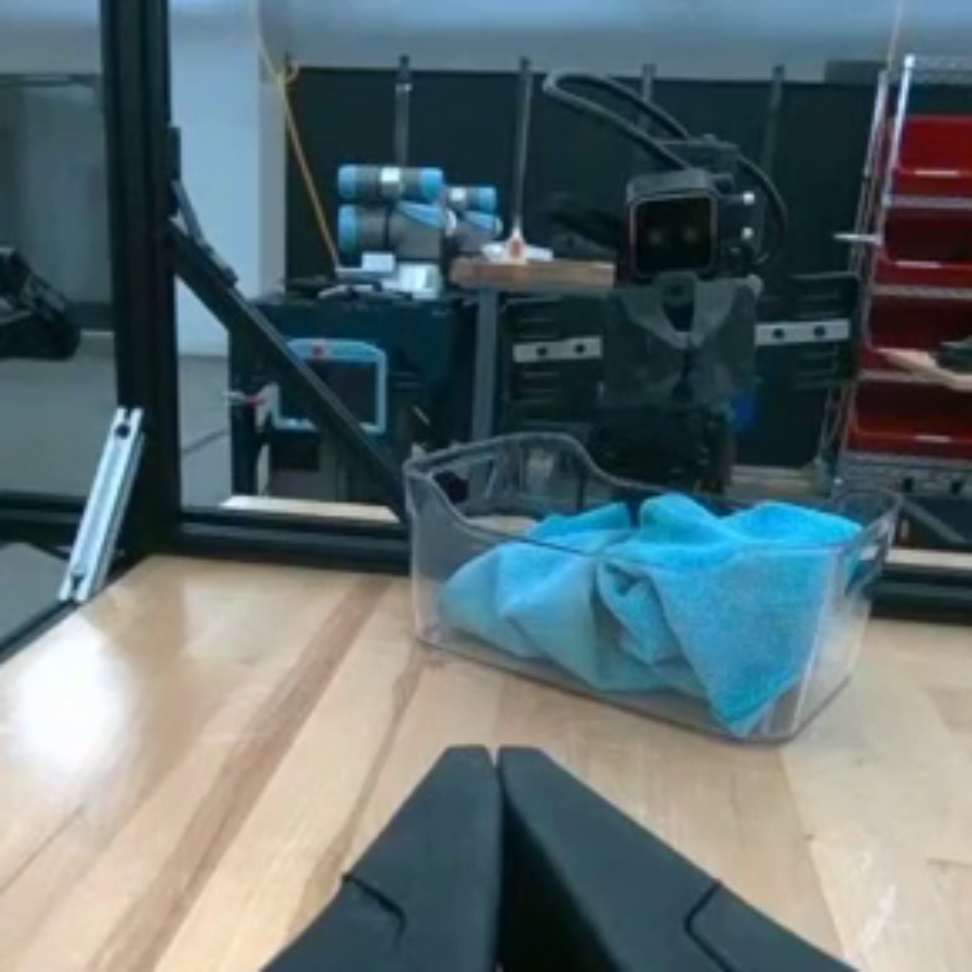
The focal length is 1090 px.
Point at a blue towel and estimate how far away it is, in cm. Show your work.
Position in the image: (665, 601)
Edges: (526, 539), (815, 635)
Span in the image = √((815 - 526)² + (635 - 539)²) = 305 px
True span ≈ 15.4 cm
Distance = focal length × true span / span in the image = 1090 × 15.4 / 305 = 55.0 cm
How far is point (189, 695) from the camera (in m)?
0.567
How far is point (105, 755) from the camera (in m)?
0.501
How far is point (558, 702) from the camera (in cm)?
57.2
